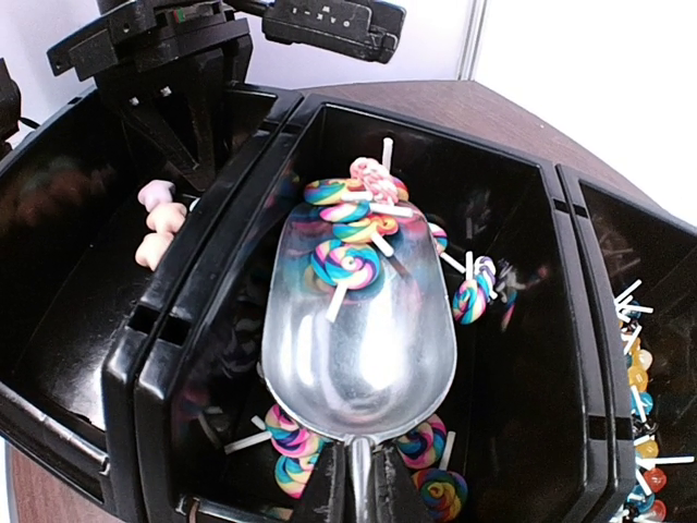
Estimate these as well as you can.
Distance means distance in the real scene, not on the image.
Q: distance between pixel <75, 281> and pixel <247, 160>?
about 12.5 centimeters
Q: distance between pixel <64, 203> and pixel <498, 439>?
about 22.4 centimeters
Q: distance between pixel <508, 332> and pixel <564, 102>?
about 54.8 centimeters
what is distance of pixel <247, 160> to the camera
about 12.1 centimeters
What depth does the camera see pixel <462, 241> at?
about 19.3 centimeters
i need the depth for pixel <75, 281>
about 15.7 centimeters
